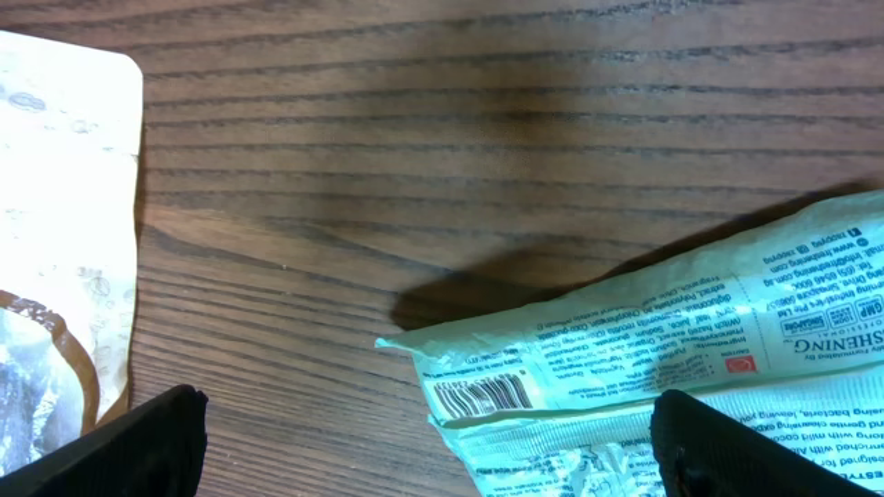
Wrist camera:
1. Figure out the three-component gripper-frame offset to the crinkly pale-green plastic packet. Use millimeters. Roughly is fine. Answer in JSON. Positive means right and up and forward.
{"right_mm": 62, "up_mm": 19, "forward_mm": 4}
